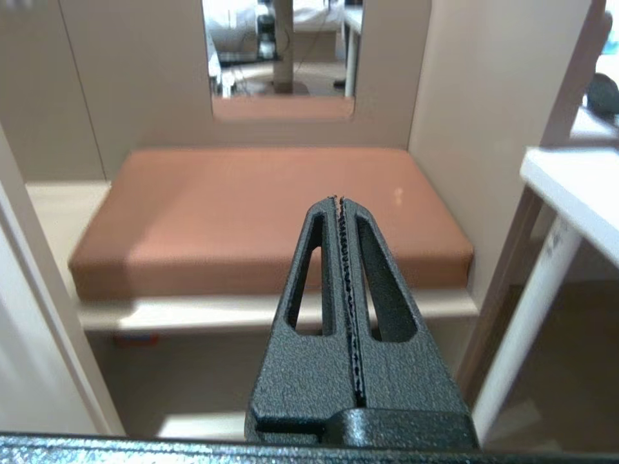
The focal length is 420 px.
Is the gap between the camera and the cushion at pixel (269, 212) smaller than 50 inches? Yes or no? yes
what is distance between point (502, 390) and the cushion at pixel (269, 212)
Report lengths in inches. 21
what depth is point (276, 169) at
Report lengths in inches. 37
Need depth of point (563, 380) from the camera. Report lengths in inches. 44
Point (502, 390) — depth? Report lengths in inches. 30
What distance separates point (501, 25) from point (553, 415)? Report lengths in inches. 37
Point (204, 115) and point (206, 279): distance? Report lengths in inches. 18
